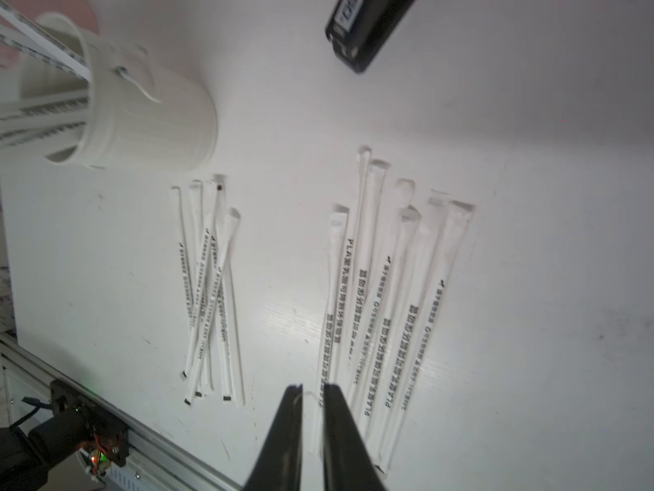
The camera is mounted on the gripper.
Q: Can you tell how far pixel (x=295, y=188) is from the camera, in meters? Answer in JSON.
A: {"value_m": 0.25}
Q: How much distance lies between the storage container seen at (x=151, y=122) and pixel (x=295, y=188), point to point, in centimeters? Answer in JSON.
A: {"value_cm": 13}
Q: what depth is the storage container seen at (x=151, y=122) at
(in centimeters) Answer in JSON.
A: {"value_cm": 21}
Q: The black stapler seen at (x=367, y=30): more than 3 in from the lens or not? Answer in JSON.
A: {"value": true}
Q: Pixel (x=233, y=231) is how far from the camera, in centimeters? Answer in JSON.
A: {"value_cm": 28}
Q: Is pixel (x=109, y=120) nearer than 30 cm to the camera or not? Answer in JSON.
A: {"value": true}
